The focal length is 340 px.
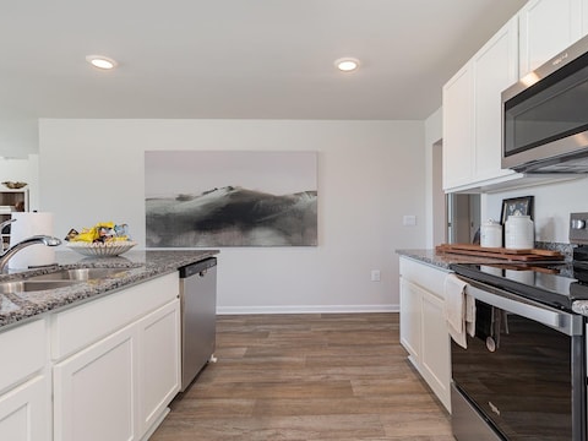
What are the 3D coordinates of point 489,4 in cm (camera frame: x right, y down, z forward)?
(107, -118, 180)

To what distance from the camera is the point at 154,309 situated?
1.76 meters

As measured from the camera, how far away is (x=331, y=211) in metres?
4.03

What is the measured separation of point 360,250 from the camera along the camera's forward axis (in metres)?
4.01

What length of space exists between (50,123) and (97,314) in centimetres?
382

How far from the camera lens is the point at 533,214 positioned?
1928 mm

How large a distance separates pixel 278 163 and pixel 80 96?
1.99 metres

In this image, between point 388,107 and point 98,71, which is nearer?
point 98,71

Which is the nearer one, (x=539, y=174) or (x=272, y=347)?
(x=539, y=174)

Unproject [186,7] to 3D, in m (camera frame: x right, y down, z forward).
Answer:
(-0.59, -1.18, 1.97)

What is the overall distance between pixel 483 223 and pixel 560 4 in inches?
48.8

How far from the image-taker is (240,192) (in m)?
4.02

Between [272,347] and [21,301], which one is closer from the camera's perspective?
[21,301]

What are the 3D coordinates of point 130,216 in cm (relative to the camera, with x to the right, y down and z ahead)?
(-187, -5, 415)

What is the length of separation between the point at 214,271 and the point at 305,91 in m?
1.79

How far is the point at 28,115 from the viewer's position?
4.09 meters

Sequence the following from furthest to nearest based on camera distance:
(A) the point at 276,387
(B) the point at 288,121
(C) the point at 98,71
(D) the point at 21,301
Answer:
(B) the point at 288,121 > (C) the point at 98,71 > (A) the point at 276,387 > (D) the point at 21,301

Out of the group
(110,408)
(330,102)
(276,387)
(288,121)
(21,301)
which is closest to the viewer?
(21,301)

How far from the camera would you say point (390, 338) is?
119 inches

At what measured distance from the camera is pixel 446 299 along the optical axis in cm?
156

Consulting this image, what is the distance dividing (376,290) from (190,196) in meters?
2.42

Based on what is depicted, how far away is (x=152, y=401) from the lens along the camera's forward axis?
1696 mm

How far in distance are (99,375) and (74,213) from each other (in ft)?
11.5
